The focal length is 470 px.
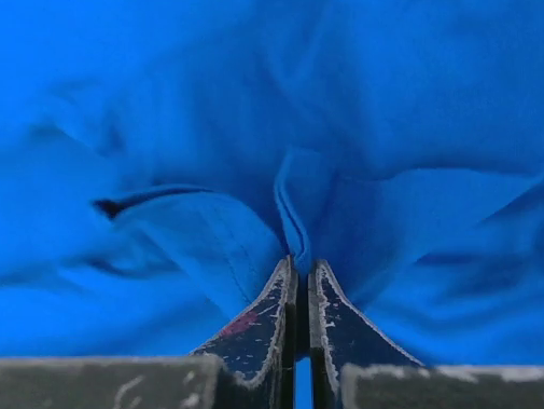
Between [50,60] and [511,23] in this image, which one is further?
[50,60]

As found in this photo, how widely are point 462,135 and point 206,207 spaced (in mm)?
119

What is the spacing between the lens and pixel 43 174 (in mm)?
249

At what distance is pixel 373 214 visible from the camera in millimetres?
199

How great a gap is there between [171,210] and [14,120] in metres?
0.095

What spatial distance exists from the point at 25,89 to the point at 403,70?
0.600ft

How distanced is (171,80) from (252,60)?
0.130 ft

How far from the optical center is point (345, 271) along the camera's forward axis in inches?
7.89

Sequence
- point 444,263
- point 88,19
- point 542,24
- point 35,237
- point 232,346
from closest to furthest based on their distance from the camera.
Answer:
point 232,346, point 542,24, point 444,263, point 88,19, point 35,237

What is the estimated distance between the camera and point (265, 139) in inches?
8.40

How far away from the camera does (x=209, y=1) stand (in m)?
0.210

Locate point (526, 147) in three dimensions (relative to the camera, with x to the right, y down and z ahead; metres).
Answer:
(0.106, -0.024, 0.183)

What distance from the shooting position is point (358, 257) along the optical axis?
0.653 ft

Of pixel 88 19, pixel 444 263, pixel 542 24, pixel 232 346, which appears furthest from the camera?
pixel 88 19

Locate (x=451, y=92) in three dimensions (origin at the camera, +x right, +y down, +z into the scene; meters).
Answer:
(0.076, -0.047, 0.189)

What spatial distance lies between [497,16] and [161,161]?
0.160 metres

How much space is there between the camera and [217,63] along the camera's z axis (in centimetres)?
21.5

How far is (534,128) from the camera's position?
18.1cm

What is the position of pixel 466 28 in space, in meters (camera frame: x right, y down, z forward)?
(0.080, -0.072, 0.183)

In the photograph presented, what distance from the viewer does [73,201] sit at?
0.246 m

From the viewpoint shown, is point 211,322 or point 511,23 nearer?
point 511,23

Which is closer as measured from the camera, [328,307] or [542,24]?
[328,307]

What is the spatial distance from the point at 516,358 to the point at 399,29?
0.504ft
